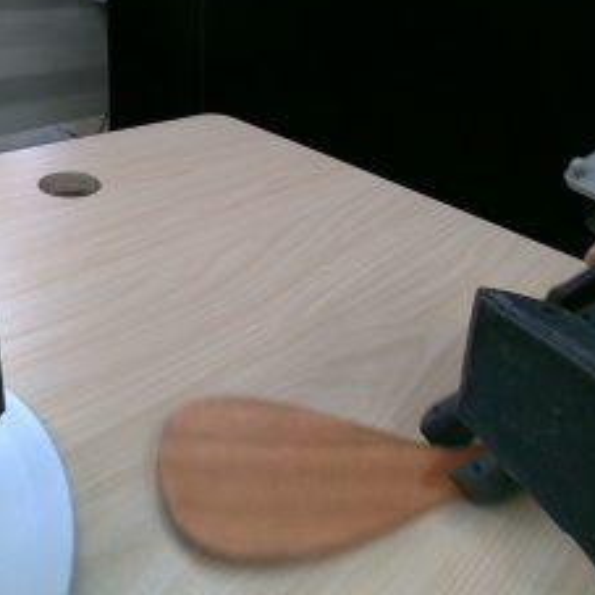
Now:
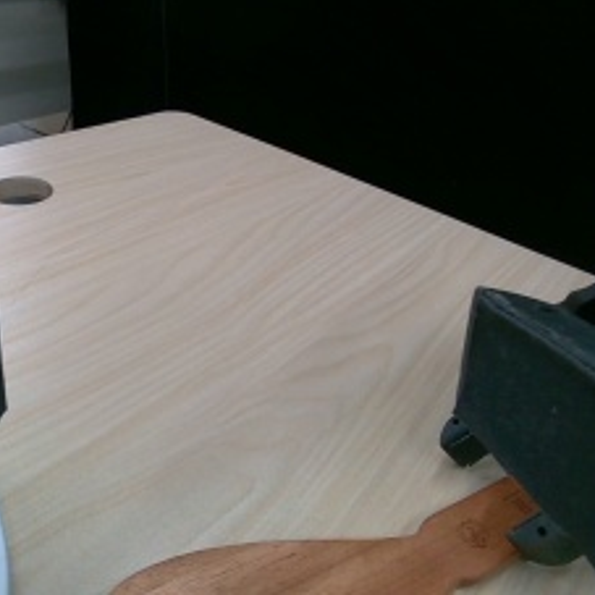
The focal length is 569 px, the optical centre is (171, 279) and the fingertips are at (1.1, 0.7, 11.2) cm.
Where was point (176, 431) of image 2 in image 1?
[221, 405]
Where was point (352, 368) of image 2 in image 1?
[388, 356]
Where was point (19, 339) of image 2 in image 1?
[71, 319]
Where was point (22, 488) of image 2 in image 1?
[81, 448]
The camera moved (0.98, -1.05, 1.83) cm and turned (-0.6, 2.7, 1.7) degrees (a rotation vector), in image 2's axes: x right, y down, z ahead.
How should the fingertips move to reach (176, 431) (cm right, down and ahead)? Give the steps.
Same point in image 1: (221, 405)
Lens distortion: small
Corrected for the turn = (221, 405) rotated by (0.6, -2.7, -1.7) degrees = (198, 397)
Disparity in y = 397 - 431 = -34 px
Pixels from centre = 397 - 279 = 118 px
Depth = (focal length * move down - pixels from centre * move ahead) / disparity = (569 * (-1.05) - 118 * 1.83) / (-34) = (-597.45 - 215.94) / (-34) = -813.39 / (-34) = 23.9 cm
Right of the camera = (x - centre x) * depth / focal length = (176 - 171) * 23.9 / 569 = 0.2 cm
Down from the camera = (y - centre y) * depth / focal length = (431 - 279) * 23.9 / 569 = 6.4 cm
From the fingertips = (right, down, depth) - fingertips = (0.2, 6.4, 23.9) - (1.1, 0.7, 11.2) = (-0.9, 5.7, 12.7) cm
Is that point where the fingertips would close? no
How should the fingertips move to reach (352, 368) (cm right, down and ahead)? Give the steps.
Same point in image 1: (388, 356)
Lens distortion: small
Corrected for the turn = (388, 356) rotated by (0.6, -2.7, -1.7) degrees = (360, 343)
Disparity in y = 343 - 368 = -25 px
Pixels from centre = 343 - 279 = 64 px
Depth = (focal length * move down - pixels from centre * move ahead) / disparity = (569 * (-1.05) - 64 * 1.83) / (-25) = (-597.45 - 117.12) / (-25) = -714.57 / (-25) = 28.6 cm
Right of the camera = (x - centre x) * depth / focal length = (352 - 171) * 28.6 / 569 = 9.1 cm
Down from the camera = (y - centre y) * depth / focal length = (368 - 279) * 28.6 / 569 = 4.5 cm
From the fingertips = (right, down, depth) - fingertips = (9.1, 4.5, 28.6) - (1.1, 0.7, 11.2) = (8.0, 3.8, 17.4) cm
Is that point where the fingertips would close? no
